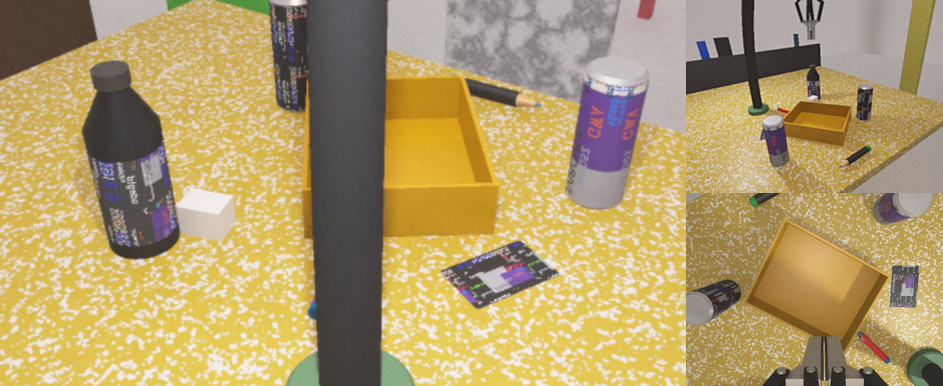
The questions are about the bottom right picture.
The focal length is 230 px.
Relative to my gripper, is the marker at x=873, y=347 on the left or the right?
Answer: right
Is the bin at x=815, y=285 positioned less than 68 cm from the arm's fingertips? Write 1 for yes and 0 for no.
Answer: 1
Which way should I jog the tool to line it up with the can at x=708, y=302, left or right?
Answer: left
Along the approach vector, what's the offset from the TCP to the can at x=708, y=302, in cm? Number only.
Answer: 16.8
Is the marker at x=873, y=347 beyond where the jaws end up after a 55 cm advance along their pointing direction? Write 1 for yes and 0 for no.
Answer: 0
